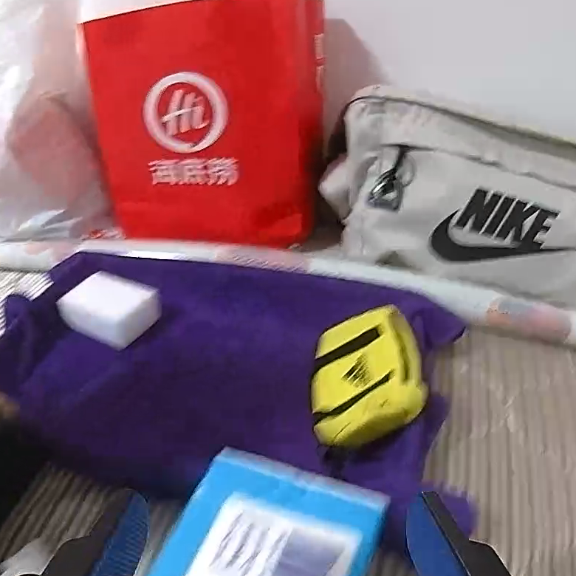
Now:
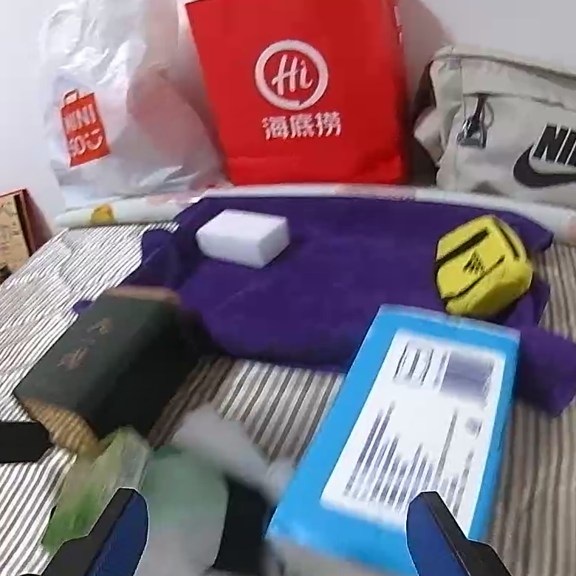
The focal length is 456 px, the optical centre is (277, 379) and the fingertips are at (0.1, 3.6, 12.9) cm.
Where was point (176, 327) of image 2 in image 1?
[10, 437]
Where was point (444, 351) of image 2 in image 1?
[281, 529]
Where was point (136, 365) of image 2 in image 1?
out of view
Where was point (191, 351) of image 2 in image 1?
[34, 457]
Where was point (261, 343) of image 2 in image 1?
[104, 459]
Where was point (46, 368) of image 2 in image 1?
out of view
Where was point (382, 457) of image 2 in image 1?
out of view
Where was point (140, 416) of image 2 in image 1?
out of view
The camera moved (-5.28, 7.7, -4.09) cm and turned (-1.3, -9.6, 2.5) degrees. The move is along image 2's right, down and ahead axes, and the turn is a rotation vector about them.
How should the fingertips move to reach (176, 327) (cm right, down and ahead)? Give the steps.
Same point in image 1: (10, 437)
Lens distortion: too large to triangulate
Depth by eye ~ 31.8 cm
Right of the camera ~ -7.3 cm
Down from the camera ~ -3.7 cm
From the fingertips = (right, down, depth) - fingertips = (-7.3, -3.7, 31.8) - (0.1, 3.6, 12.9) = (-7.4, -7.3, 18.9) cm
Between the fingers? no
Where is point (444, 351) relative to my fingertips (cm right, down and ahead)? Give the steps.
Same point in image 1: (281, 529)
Lens distortion: small
With the camera's turn undone = (281, 529) rotated by (1.3, 9.6, -2.5) degrees = (364, 518)
Parallax in y = 518 - 351 = 167 px
Pixels from centre = 518 - 379 = 139 px
Depth = (focal length * move down - pixels from centre * move ahead) / parallax = (456 * 7.7 - 139 * (-4.09)) / 167 = (3511.2 - (-568.51)) / 167 = 4079.71 / 167 = 24.4 cm
Right of the camera ~ 9.3 cm
Down from the camera ~ -1.6 cm
From the fingertips = (right, down, depth) - fingertips = (9.3, -1.6, 24.4) - (0.1, 3.6, 12.9) = (9.2, -5.2, 11.5) cm
Between the fingers? no
